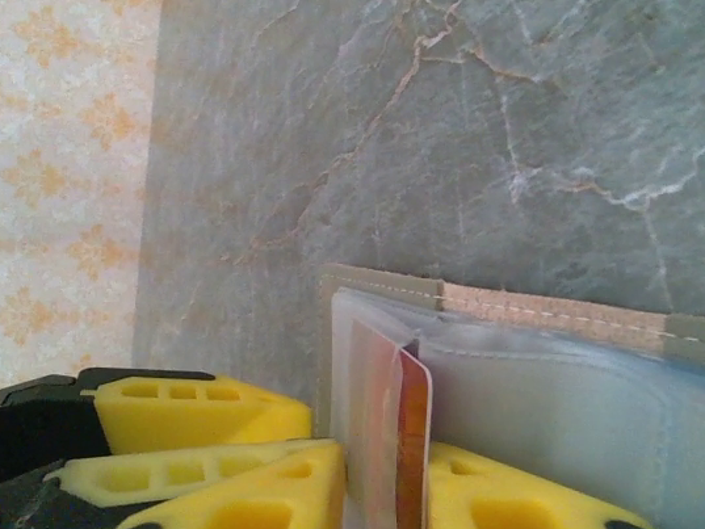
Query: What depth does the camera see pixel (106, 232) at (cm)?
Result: 57.4
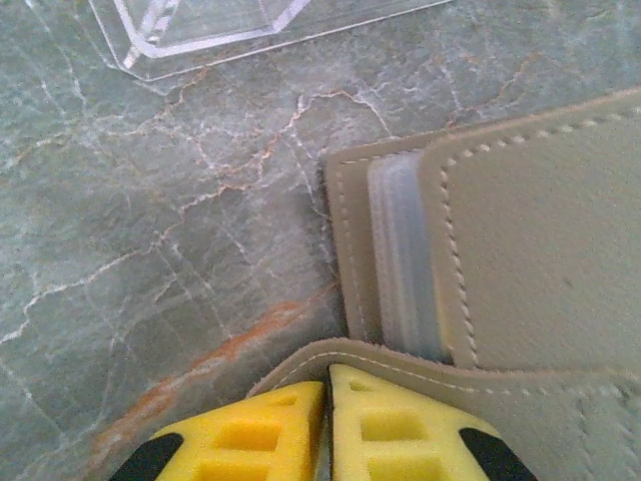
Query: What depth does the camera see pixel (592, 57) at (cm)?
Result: 12.2
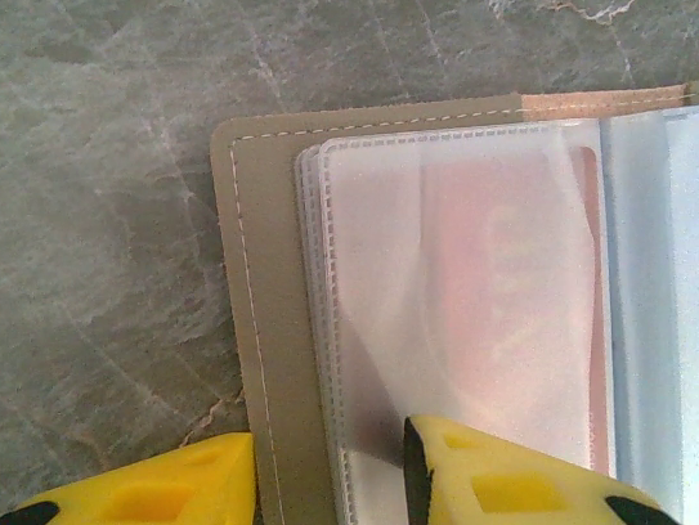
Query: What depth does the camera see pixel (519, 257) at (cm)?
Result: 9.8
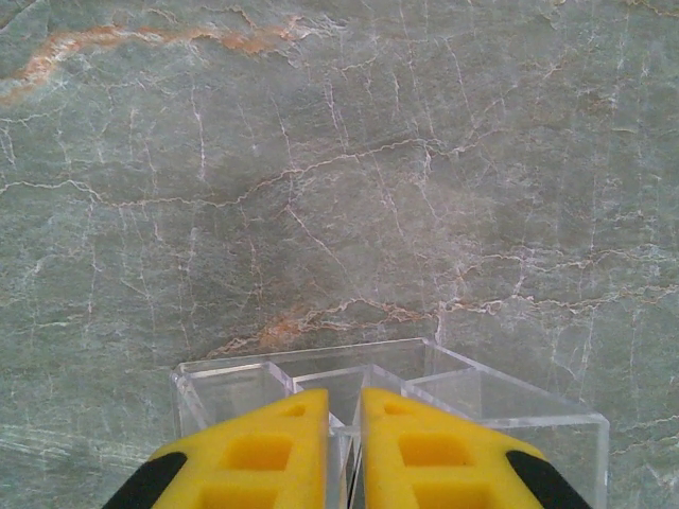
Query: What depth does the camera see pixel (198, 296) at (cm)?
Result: 14.3
